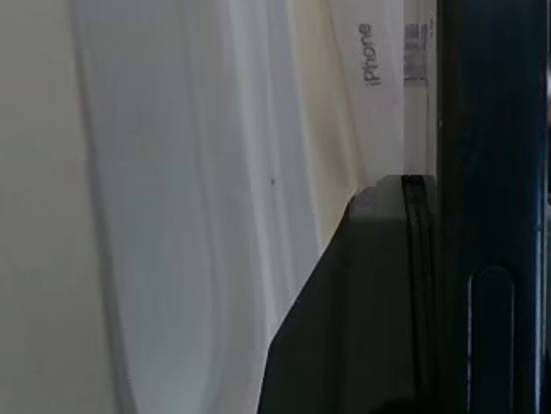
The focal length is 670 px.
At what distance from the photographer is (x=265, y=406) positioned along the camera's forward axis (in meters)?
0.06

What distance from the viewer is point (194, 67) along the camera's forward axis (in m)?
0.18

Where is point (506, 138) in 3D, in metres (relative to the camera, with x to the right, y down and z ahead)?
(0.020, -0.006, 0.055)

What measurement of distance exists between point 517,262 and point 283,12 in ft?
0.60

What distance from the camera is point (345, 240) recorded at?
7.6cm

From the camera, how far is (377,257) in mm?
72

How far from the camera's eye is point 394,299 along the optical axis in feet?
0.22

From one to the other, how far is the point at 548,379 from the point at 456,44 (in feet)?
0.10

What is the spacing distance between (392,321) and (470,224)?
15 millimetres

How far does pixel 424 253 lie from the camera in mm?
70

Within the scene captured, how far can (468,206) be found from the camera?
0.183 feet

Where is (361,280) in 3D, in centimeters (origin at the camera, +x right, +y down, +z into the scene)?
(0.9, 0.8, 7.0)

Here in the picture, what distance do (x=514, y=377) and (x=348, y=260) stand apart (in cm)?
2.3

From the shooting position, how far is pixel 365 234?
0.08 metres

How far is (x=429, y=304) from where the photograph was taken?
66 mm

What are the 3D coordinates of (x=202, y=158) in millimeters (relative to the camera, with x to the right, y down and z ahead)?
(-19, -13, 183)
